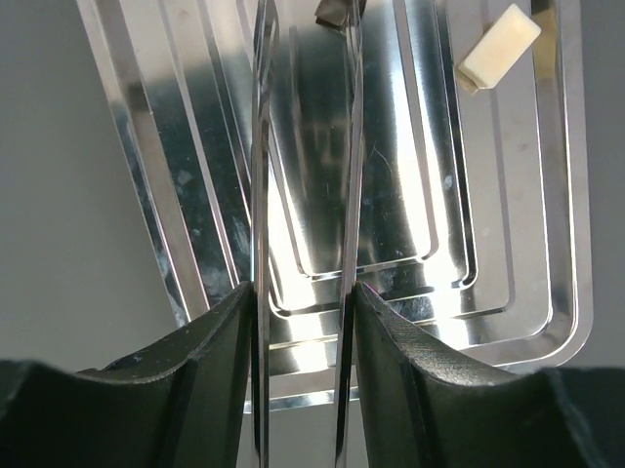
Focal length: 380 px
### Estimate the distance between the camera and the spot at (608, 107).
8.4 in

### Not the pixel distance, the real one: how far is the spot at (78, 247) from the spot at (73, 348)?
3.1 in

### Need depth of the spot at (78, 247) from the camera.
10.0 in

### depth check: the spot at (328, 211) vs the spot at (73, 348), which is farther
the spot at (73, 348)

